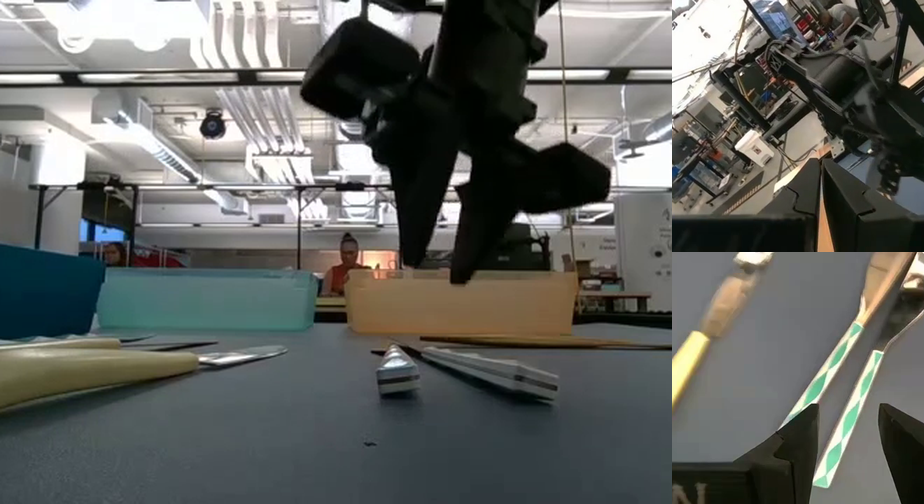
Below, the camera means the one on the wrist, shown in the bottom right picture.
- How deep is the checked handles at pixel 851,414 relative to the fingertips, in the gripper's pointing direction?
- 4 cm or so.
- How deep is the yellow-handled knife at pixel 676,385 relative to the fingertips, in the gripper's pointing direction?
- 7 cm or so.
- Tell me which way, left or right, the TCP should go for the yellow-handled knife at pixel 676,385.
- I'm going with left.
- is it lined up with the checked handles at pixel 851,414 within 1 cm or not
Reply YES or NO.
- NO
